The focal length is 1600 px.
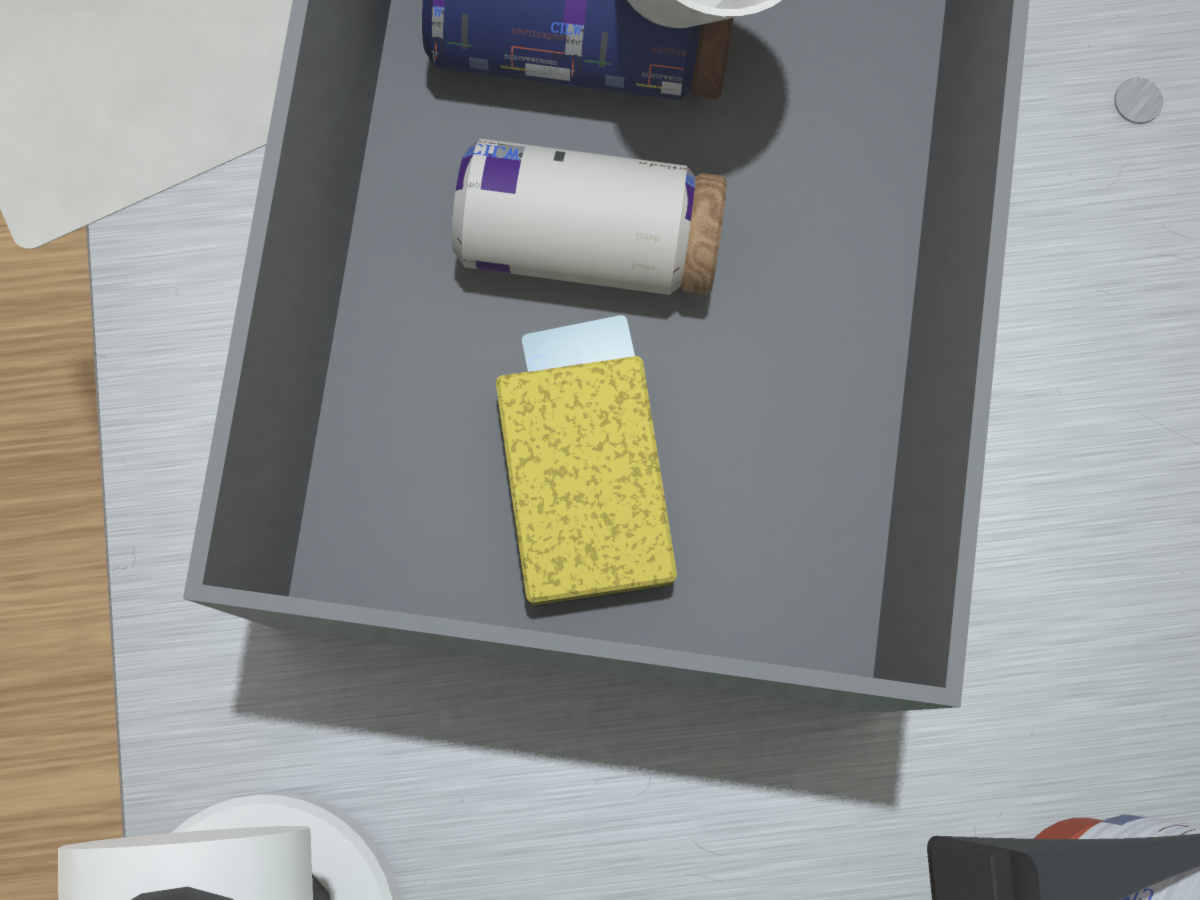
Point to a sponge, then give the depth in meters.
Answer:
(585, 481), 0.761 meters

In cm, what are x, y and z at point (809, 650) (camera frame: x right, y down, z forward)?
(10.2, 9.7, 77.6)

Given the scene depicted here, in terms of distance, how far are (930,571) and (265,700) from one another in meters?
0.327

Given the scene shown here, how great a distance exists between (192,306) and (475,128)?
17.1cm

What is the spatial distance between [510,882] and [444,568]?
153 millimetres

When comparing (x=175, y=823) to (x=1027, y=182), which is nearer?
(x=175, y=823)

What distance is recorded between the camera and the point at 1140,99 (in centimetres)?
82.8

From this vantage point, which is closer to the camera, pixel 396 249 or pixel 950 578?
pixel 950 578

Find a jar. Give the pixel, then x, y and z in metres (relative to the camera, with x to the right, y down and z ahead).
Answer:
(587, 218), at (-0.006, -0.109, 0.750)

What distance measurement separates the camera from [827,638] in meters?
0.777

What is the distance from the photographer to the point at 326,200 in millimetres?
743

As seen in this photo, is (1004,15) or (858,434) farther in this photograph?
(858,434)

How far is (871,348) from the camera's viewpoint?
31.59 inches

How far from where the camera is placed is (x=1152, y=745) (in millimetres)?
773

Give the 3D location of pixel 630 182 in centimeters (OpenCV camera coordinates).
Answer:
(1.4, -12.6, 75.4)

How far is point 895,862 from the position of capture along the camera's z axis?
763mm

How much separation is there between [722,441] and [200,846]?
33.7 centimetres

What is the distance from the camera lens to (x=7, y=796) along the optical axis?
168.2 centimetres

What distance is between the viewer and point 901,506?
29.92 inches
